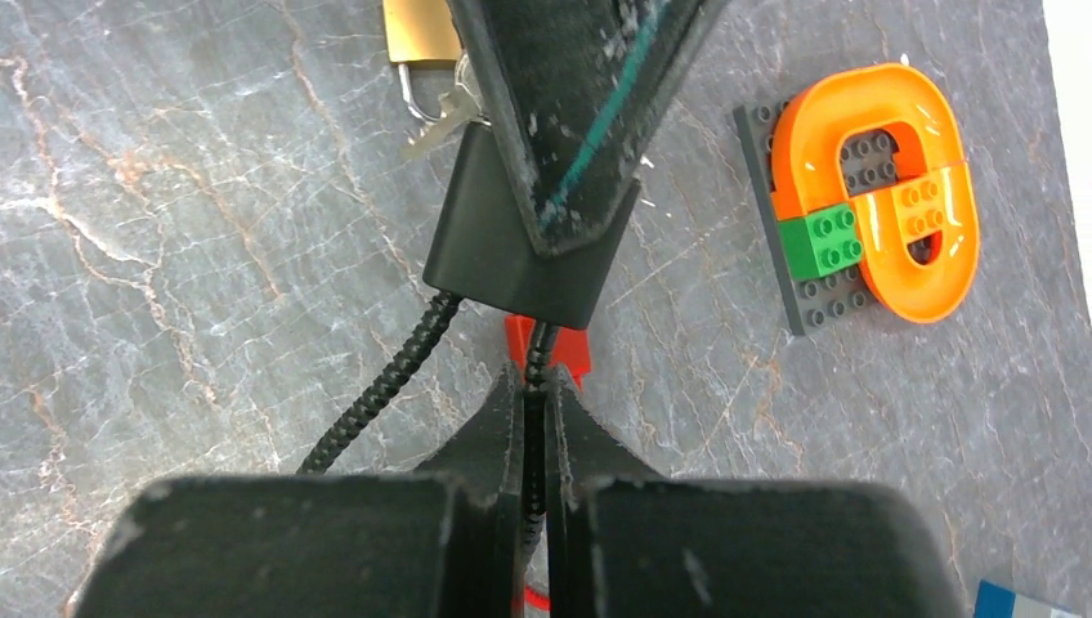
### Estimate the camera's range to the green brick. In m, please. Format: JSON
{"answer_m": 0.279}

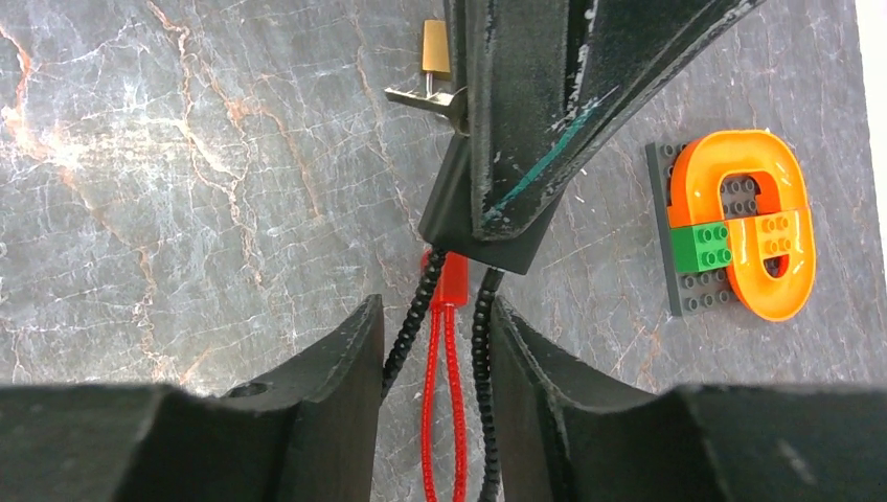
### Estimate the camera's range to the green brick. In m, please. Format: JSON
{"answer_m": 0.305}

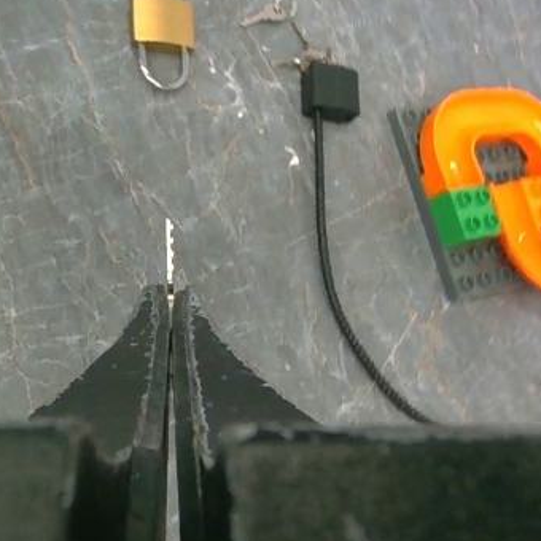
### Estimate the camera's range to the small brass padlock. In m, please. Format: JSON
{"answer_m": 0.391}

